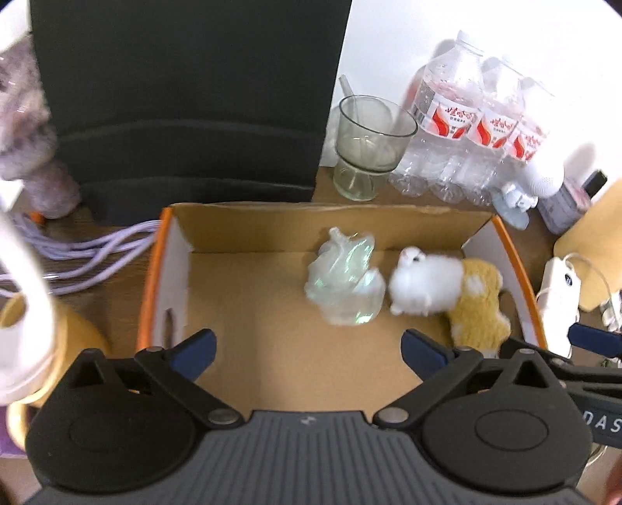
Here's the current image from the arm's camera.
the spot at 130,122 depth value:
19 centimeters
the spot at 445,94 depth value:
23 centimeters
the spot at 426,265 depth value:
25 centimeters
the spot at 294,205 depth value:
24 centimeters
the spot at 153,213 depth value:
27 centimeters
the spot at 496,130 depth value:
26 centimeters
